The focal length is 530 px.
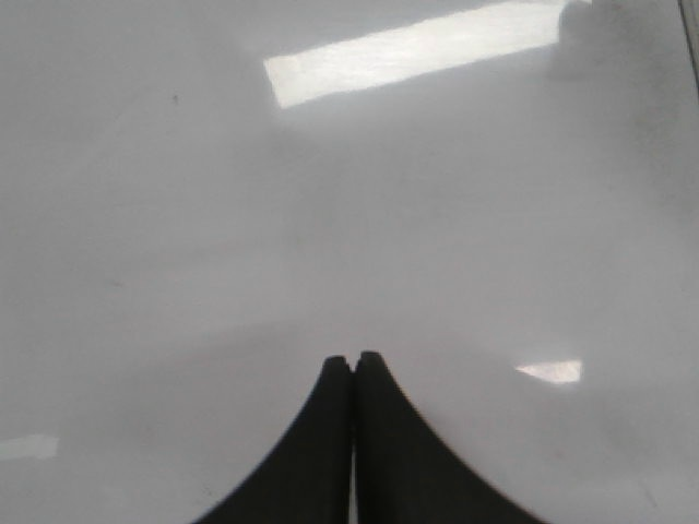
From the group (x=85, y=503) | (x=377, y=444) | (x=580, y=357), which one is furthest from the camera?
(x=85, y=503)

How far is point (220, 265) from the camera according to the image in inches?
6.97

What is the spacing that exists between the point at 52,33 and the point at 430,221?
0.150 m

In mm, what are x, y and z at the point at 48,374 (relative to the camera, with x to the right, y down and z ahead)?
(-104, 43, 185)

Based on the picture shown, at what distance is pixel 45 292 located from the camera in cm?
18.7

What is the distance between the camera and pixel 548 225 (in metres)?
0.162

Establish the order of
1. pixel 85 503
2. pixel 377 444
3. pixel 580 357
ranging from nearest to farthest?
pixel 377 444
pixel 580 357
pixel 85 503

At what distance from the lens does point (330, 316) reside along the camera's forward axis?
17.1cm

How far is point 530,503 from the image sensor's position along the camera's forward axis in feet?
0.524

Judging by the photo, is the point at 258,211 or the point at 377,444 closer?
the point at 377,444

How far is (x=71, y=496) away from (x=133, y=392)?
4.3cm

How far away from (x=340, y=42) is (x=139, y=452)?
15.1cm

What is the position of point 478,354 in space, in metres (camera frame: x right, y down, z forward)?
(0.038, 0.032, 0.163)

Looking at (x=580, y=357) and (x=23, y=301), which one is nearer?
(x=580, y=357)

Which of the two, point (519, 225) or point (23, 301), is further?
point (23, 301)

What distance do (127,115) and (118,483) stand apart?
12.5cm

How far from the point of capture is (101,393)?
0.594ft

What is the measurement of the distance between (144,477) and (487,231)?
0.138 metres

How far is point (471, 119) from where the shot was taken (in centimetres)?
16.7

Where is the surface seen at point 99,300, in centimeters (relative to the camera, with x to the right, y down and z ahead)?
(-8.6, 1.7, 18.3)

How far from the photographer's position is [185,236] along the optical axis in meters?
0.179

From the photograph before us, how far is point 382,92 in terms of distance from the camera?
0.564 feet
